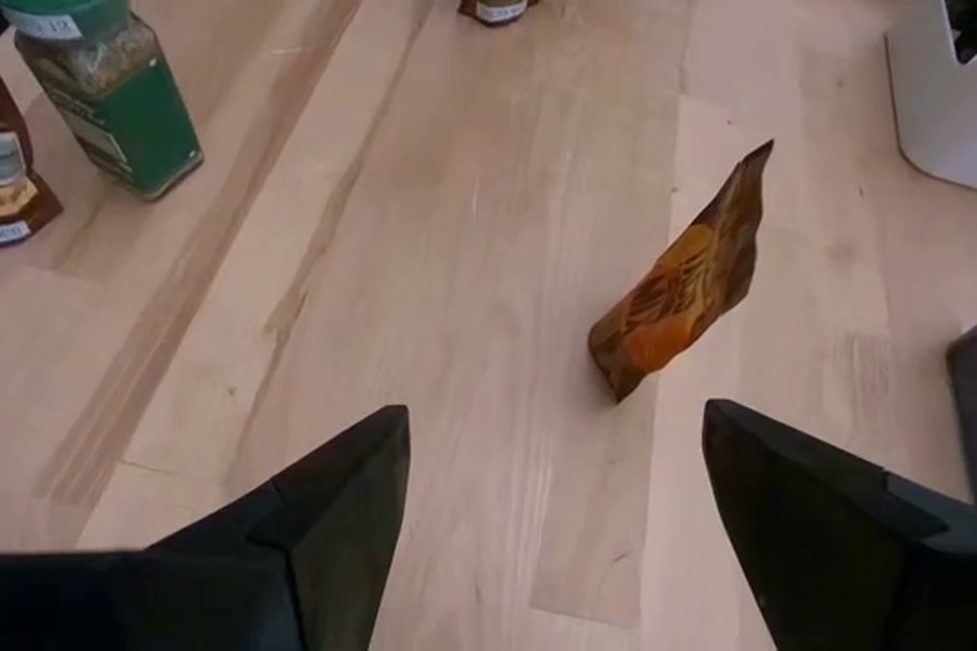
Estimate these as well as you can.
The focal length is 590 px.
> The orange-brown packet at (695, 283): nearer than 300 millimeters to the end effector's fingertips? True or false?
true
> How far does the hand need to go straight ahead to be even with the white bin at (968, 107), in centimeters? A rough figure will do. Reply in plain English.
The fingertips would come level with the white bin at (968, 107) after a forward move of 30 centimeters.
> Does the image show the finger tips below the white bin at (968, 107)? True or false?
True.
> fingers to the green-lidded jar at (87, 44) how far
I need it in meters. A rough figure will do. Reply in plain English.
Distance from the claw tips to the green-lidded jar at (87, 44) is estimated at 0.25 meters.
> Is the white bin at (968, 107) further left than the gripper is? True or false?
false
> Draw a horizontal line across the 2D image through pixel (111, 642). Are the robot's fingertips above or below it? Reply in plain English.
The robot's fingertips appear above pixel (111, 642) in the 2D image.
